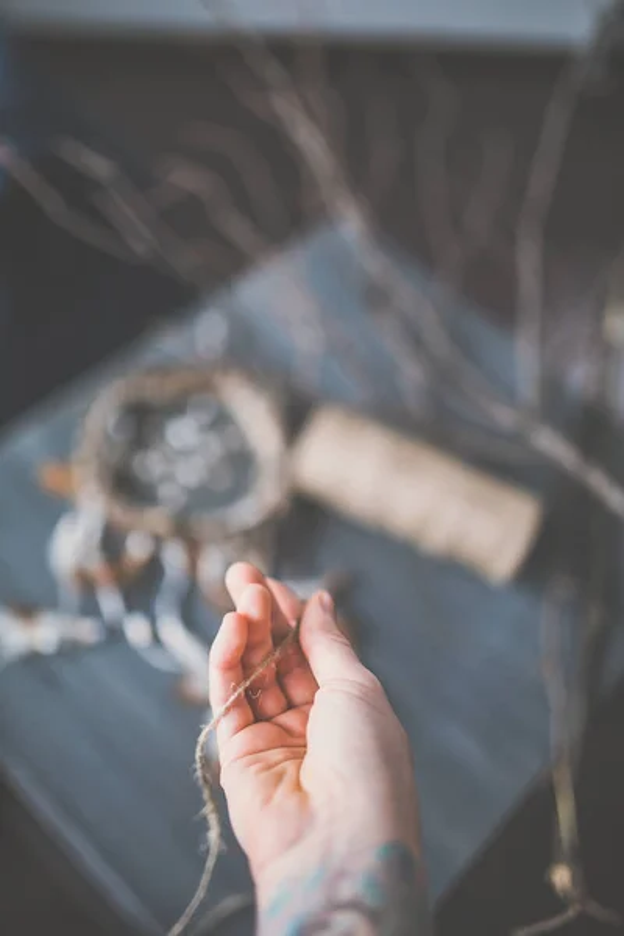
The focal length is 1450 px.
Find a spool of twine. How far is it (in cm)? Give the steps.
Pixel: (414, 492)
Edges: (298, 439), (529, 545)
Size in pixels = sqrt((529 - 298)**2 + (545 - 439)**2) = 254 px
Physical size ~ 19.0 cm
Distance from the camera = focal length * physical size / size in pixels = 1450 * 19.0 / 254 = 108.5 cm
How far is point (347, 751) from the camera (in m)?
0.587
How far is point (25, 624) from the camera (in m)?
1.039
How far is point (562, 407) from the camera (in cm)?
120.5
